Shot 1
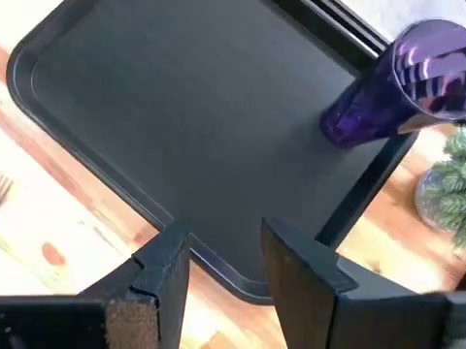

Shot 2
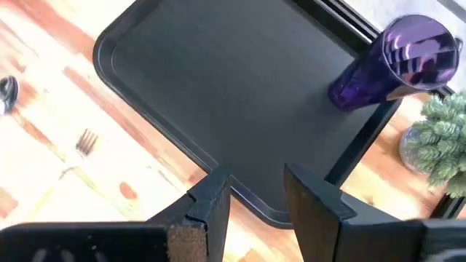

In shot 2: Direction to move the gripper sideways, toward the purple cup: right.
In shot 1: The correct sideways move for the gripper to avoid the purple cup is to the left.
